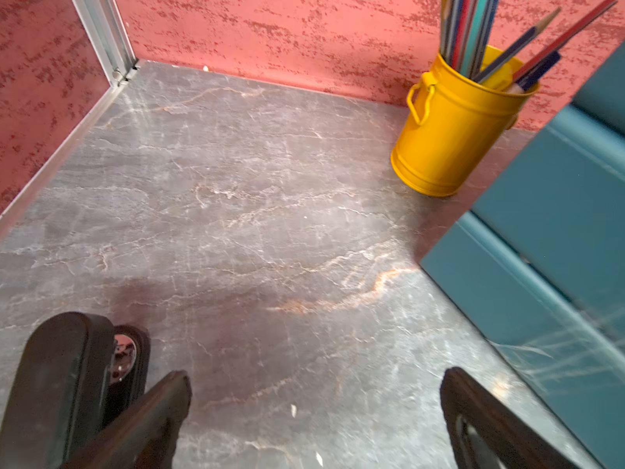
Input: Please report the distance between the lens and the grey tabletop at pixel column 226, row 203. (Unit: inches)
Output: Approximately 10.0 inches.
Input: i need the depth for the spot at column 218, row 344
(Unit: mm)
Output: Approximately 188 millimetres.
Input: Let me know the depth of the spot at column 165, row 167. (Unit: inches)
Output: Approximately 10.6 inches.
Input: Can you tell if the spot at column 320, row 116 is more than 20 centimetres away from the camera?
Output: Yes.
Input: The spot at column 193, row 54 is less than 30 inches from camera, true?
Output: Yes.
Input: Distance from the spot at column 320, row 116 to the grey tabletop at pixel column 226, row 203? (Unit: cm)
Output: Approximately 18.1 centimetres.
